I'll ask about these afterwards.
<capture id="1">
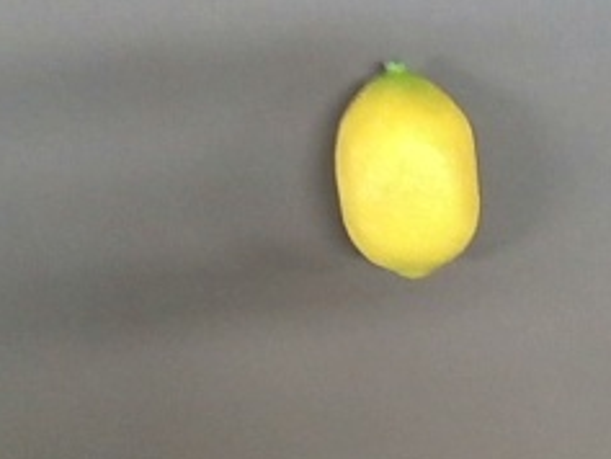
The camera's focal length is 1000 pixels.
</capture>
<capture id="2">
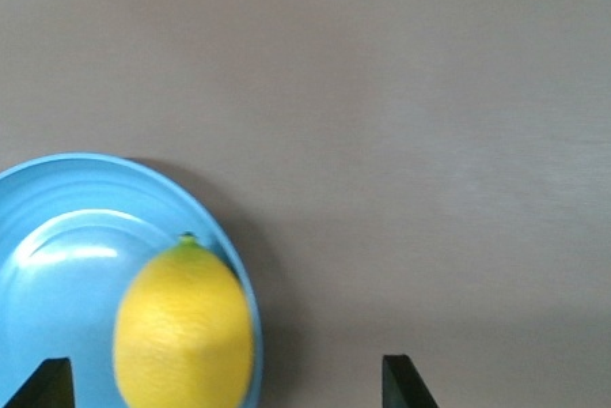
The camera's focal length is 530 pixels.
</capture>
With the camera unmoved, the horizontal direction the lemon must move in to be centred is right.
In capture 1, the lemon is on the right.
